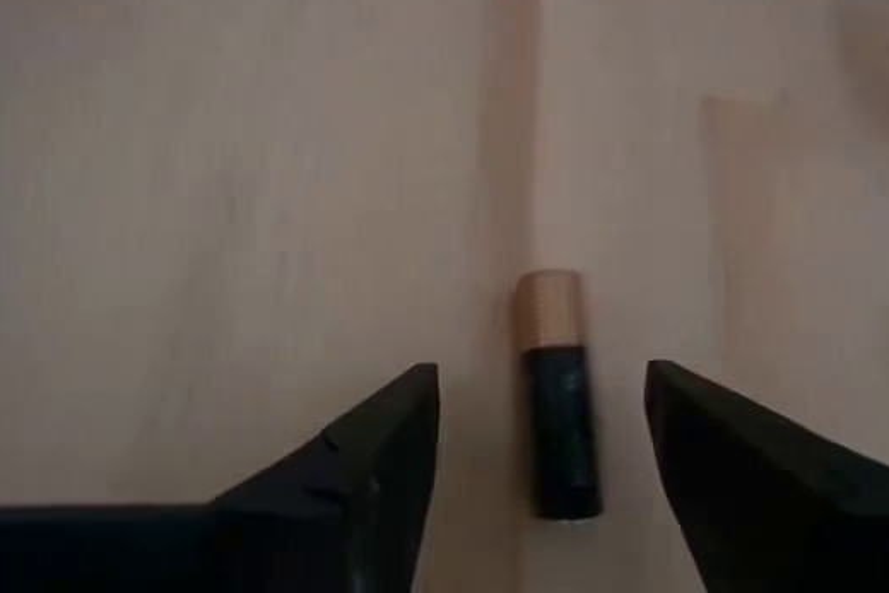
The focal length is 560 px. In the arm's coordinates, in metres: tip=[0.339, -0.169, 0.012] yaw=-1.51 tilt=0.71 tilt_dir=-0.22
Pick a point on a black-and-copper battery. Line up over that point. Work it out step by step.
Black-and-copper battery: at (556, 393)
Going straight down, the gripper lands at: (543, 386)
Error right in the picture ~ 0.001 m
Error up in the picture ~ -0.001 m
Picture right, in the arm's axes = (cos(yaw), sin(yaw)) = (cos(-1.51), sin(-1.51)) = (0.061, -0.998)
Picture up, in the arm's axes = (-sin(yaw), cos(yaw)) = (0.998, 0.061)
Move = error right * picture right + error up * picture up = 0.001 * (0.061, -0.998) + (-0.001) * (0.998, 0.061) = (-0.001, -0.001) m
Target = tip + move = (0.339, -0.169) + (-0.001, -0.001) = (0.338, -0.170) m
Distance to move = sqrt((-0.001)**2 + (-0.001)**2) = 0.001 m
Already lined up (within 0.02 m)? 0.001 < 0.02, so yes
